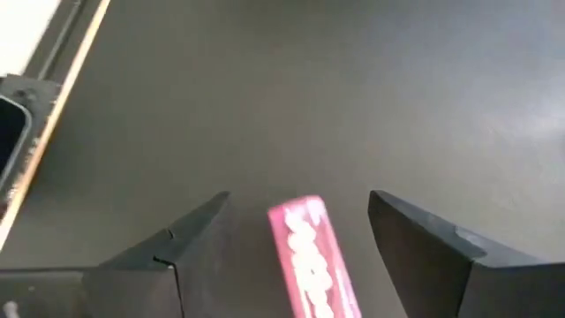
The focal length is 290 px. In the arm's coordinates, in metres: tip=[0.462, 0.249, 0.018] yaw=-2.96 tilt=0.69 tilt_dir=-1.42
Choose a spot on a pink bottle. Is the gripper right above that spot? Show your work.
Pink bottle: pixel (311, 259)
Going straight down, the gripper lands at: (306, 208)
Gap right in the image ≈ 0.002 m
Gap up in the image ≈ -0.019 m
Image right, in the arm's axes = (cos(yaw), sin(yaw)) = (cos(-2.96), sin(-2.96)) = (-0.984, -0.181)
Image up, in the arm's axes = (-sin(yaw), cos(yaw)) = (0.181, -0.984)
Move = gap right × image right + gap up × image up = 0.002 × (-0.984, -0.181) + (-0.019) × (0.181, -0.984) = (-0.005, 0.018) m
Target = tip + move = (0.462, 0.249) + (-0.005, 0.018) = (0.457, 0.267) m
Length of the move = √((-0.005)² + 0.018²) = 0.019 m
Lined up (within 0.02 m)? 0.019 < 0.02, so yes
